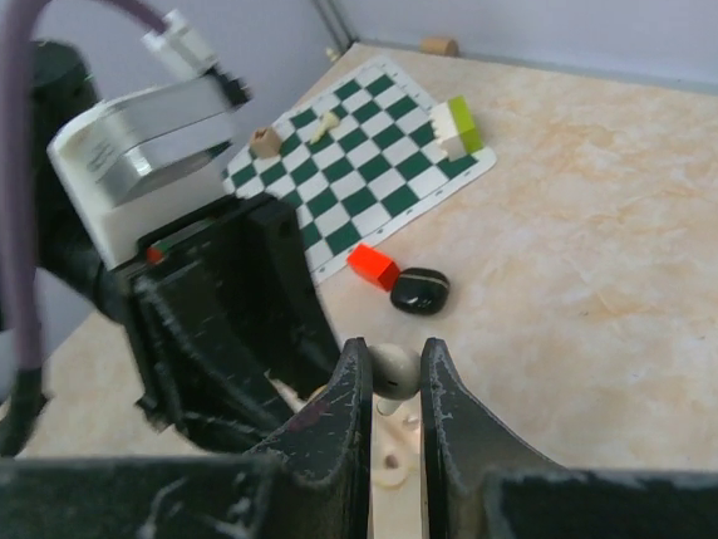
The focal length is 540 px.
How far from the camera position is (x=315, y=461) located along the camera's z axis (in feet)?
0.234

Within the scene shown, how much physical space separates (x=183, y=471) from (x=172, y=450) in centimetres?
55.6

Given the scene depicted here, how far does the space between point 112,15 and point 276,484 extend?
0.795 metres

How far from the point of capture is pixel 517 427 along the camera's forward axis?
394 mm

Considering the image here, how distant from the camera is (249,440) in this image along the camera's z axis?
24.5cm

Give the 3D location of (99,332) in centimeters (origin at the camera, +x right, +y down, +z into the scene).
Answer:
(-31.8, 7.8, 70.6)

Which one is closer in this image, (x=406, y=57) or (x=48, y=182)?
(x=48, y=182)

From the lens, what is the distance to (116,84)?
2.378 ft

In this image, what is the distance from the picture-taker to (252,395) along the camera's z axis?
0.223 metres

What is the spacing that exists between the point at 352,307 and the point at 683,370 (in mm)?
298

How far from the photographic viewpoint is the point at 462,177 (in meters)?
0.573

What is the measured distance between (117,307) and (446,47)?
619mm

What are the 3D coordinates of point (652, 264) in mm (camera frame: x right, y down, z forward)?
(239, -4, 418)

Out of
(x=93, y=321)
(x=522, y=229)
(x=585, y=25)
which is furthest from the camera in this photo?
(x=93, y=321)

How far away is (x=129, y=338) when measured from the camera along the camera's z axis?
23.6 centimetres

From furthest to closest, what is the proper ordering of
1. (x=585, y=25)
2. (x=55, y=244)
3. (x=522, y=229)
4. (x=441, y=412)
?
(x=585, y=25) > (x=522, y=229) > (x=55, y=244) > (x=441, y=412)

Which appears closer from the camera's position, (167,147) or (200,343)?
(167,147)

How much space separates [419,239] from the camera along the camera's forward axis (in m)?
0.551

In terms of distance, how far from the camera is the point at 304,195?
2.228 feet

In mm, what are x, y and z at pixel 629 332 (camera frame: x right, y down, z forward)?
(207, 48, 395)

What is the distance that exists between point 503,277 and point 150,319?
0.336 meters

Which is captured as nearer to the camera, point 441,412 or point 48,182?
point 441,412

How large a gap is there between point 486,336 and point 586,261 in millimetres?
107
